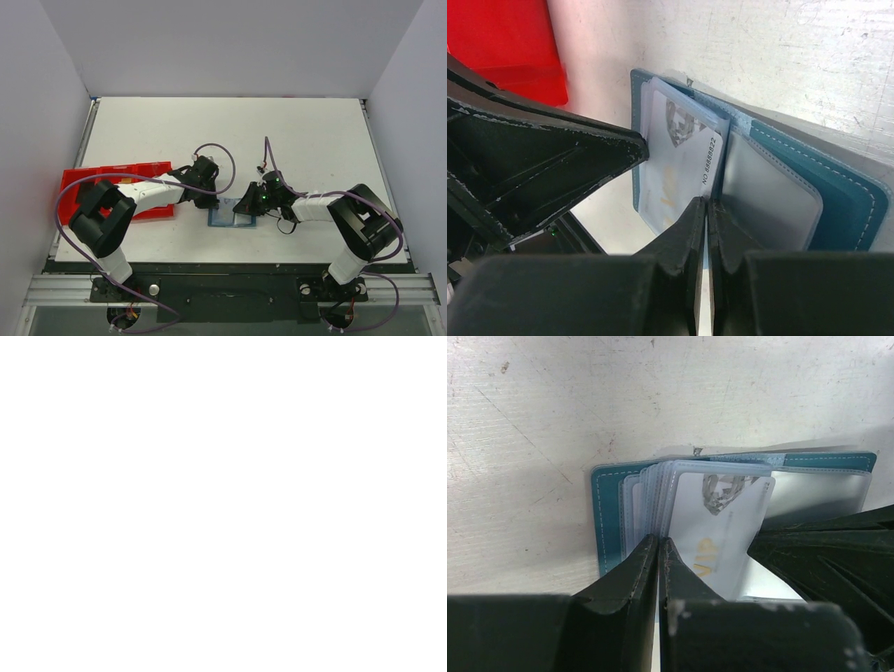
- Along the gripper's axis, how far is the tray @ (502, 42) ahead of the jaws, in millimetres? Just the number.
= 144
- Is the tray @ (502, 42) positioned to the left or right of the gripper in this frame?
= left
